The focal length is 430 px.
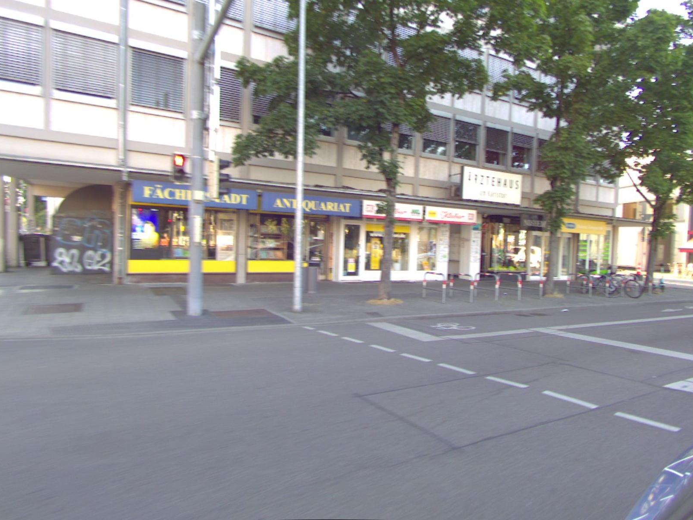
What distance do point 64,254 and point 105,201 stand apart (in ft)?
8.32

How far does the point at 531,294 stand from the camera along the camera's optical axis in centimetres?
1450

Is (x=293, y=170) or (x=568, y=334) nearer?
(x=568, y=334)

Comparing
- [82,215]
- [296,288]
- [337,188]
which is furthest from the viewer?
[82,215]

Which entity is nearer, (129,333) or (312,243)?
(129,333)

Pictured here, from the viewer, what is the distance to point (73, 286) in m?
11.3

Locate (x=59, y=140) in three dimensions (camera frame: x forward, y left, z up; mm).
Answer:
(11361, 7773, 3105)

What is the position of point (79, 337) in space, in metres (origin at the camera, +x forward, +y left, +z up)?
(6.64, 4.20, -1.18)

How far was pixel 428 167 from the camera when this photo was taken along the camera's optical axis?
17.8m

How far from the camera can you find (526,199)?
20.9 m

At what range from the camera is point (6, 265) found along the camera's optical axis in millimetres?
14861

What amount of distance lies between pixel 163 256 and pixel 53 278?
3.51 meters

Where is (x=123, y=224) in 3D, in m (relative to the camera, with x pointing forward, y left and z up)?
(12.24, 6.45, 0.98)

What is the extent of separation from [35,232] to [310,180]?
38.5ft

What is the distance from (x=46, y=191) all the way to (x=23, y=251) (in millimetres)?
4936

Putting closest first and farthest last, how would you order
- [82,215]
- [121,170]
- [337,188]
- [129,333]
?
1. [129,333]
2. [121,170]
3. [337,188]
4. [82,215]

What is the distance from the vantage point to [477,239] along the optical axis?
63.3 ft

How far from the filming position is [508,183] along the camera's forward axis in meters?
17.6

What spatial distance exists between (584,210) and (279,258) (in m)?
17.0

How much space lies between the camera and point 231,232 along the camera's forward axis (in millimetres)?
13842

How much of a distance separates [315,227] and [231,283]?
4.70 meters

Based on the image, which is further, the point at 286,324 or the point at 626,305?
the point at 626,305

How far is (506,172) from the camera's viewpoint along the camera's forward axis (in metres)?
17.5
